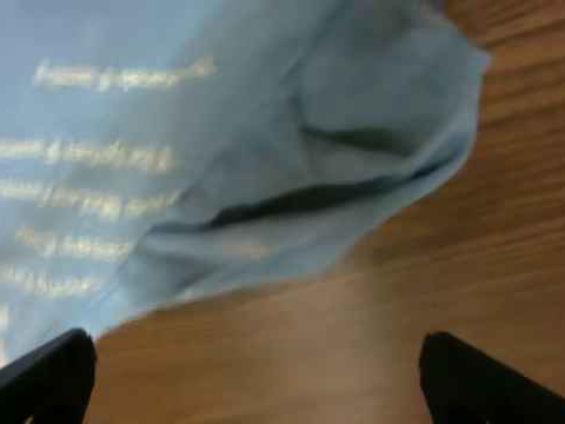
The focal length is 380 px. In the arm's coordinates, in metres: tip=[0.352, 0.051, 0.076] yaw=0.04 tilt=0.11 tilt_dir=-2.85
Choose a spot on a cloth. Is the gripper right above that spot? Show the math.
Cloth: pixel (151, 151)
Spot straight below the gripper: (277, 205)
Error right in the picture ≈ -0.055 m
Error up in the picture ≈ 0.022 m
Picture right, in the arm's axes = (cos(yaw), sin(yaw)) = (cos(0.04), sin(0.04)) = (0.999, 0.040)
Picture up, in the arm's axes = (-sin(yaw), cos(yaw)) = (-0.040, 0.999)
Move = error right × picture right + error up × picture up = -0.055 × (0.999, 0.040) + 0.022 × (-0.040, 0.999) = (-0.056, 0.020) m
New position = tip + move = (0.352, 0.051) + (-0.056, 0.020) = (0.296, 0.071) m
Length of the move = √((-0.056)² + 0.020²) = 0.059 m
Lined up (within 0.02 m)? 0.059 ≥ 0.02, so no
